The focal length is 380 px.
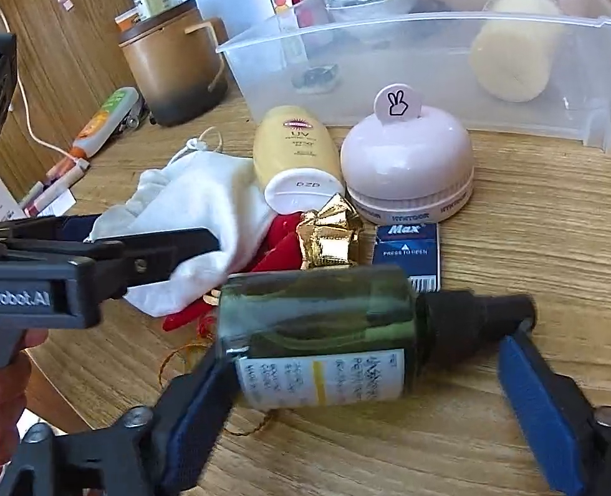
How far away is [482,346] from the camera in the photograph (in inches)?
4.09

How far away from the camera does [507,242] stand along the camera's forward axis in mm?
145

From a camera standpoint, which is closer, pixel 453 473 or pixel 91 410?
pixel 453 473

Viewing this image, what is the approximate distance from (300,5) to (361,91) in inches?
6.19

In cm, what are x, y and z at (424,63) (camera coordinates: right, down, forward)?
(6.2, -10.1, 18.7)

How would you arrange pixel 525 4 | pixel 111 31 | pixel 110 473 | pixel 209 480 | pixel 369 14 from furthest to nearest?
pixel 111 31, pixel 369 14, pixel 525 4, pixel 209 480, pixel 110 473

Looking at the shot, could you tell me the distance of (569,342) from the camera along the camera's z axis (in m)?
0.106

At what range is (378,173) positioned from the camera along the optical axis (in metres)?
0.155

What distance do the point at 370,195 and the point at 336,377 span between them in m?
0.089

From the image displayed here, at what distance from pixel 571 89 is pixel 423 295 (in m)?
0.145

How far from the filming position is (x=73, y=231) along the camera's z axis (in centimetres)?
19.0

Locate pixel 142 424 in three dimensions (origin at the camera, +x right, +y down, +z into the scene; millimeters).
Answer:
(-37, 38, 74)

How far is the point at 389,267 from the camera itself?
0.109 metres

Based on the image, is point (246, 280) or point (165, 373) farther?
point (165, 373)

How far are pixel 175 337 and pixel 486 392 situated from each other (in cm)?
13.3

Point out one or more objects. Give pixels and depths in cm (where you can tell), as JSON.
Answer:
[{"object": "pink round case", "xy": [408, 165], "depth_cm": 14.9}, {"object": "dark green pump bottle", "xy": [327, 329], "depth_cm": 9.6}, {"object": "blue staple box", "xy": [408, 249], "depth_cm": 15.1}, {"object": "clear plastic bin", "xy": [594, 32]}, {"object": "yellow sunscreen tube", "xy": [297, 158], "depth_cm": 17.9}]

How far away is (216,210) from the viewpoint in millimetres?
165

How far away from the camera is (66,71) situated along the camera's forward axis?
38.4 centimetres
